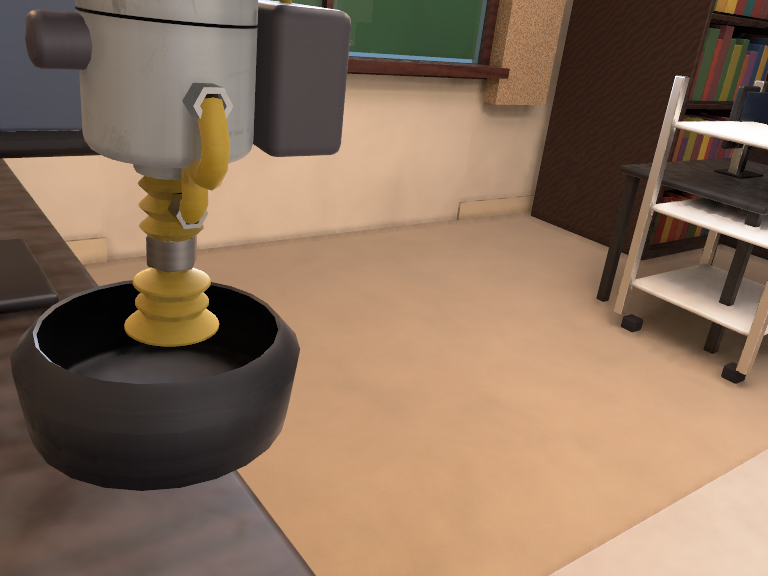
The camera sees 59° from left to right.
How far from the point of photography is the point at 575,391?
217.8 cm

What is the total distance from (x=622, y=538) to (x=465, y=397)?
2.114ft

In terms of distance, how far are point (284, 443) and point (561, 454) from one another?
74.5 centimetres

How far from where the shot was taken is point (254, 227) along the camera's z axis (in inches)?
121.24

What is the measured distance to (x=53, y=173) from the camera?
250.2 centimetres

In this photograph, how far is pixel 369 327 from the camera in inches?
96.05

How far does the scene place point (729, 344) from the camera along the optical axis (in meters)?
2.65

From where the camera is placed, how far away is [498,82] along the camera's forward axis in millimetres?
3457

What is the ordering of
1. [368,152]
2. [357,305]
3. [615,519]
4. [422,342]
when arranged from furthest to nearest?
1. [368,152]
2. [357,305]
3. [422,342]
4. [615,519]

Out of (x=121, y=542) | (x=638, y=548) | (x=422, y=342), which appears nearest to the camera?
(x=121, y=542)

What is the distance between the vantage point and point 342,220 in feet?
11.00

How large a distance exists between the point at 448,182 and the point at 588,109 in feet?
2.71

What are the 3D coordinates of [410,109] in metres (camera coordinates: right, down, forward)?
(0.130, -0.873, 3.342)

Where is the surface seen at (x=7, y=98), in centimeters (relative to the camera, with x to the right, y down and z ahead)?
(-35.3, -17.8, 64.2)

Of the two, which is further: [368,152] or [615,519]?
[368,152]

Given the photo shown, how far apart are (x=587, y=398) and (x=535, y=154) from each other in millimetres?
2182

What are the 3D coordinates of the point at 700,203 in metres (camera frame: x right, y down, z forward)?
(1.206, -0.322, 2.604)

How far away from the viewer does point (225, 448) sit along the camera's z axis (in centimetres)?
17.1

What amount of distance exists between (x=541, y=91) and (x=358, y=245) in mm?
1352

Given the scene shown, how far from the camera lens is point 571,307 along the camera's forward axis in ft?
9.24

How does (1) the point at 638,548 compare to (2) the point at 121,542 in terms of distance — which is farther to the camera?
(1) the point at 638,548

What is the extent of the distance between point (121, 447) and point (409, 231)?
338.1cm

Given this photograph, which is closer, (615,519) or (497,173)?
(615,519)
